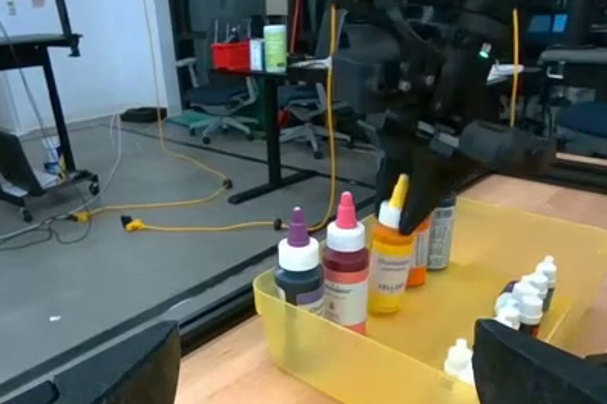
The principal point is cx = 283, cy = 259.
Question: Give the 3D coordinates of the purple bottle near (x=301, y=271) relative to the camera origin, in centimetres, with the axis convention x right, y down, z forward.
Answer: [1.2, 0.8, 33.6]

